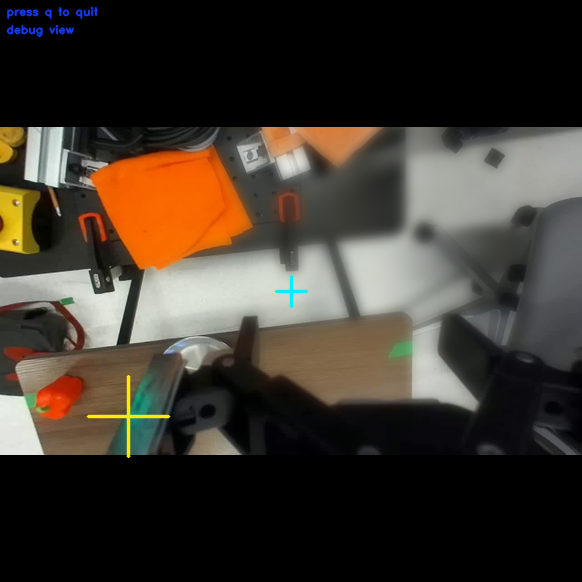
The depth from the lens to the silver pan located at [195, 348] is 51.8 cm.
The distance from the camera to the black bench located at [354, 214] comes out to 48.3 cm.
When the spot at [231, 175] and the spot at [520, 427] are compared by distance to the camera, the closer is the spot at [520, 427].
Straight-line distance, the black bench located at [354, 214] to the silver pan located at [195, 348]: 31.5 cm.
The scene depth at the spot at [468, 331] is 13.9 cm.
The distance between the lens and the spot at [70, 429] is 54.5 cm.
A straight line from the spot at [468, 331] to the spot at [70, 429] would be 62.9 cm long.
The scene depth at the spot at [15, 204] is 40.3 cm.
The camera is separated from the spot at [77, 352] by 51.6 cm.
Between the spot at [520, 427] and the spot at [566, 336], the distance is 92.8 cm.
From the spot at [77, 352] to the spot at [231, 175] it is 36.0 cm.
